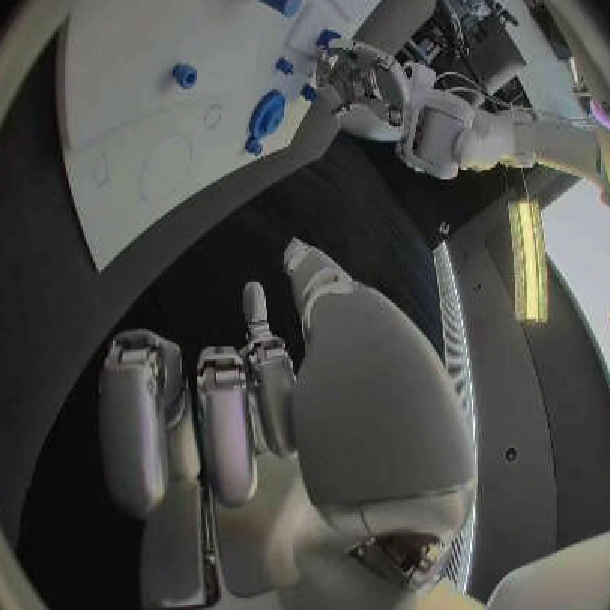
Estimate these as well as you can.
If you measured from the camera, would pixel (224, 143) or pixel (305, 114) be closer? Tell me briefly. Pixel (224, 143) is closer.
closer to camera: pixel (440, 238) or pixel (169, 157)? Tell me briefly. Pixel (169, 157) is closest.
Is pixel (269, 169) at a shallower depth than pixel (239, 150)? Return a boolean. false
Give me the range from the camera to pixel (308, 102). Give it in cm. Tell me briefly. Depth: 31.2cm.
